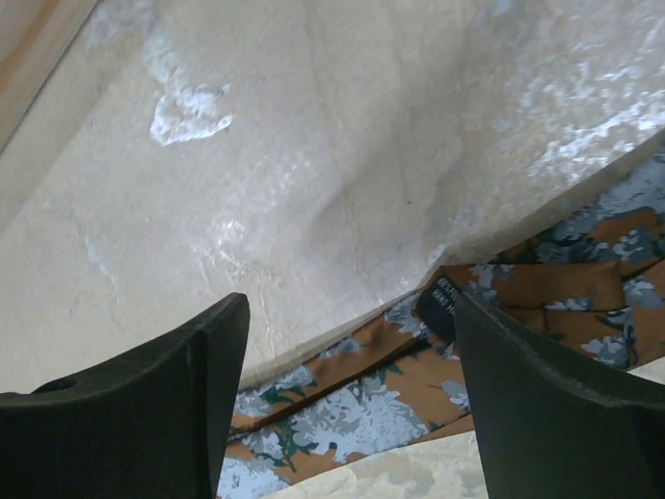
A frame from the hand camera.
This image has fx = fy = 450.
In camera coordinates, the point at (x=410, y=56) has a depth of 0.141 m.
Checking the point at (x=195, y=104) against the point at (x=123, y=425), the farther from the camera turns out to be the point at (x=195, y=104).
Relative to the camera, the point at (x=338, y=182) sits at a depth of 0.162 m.
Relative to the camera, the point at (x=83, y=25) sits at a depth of 0.162 m.
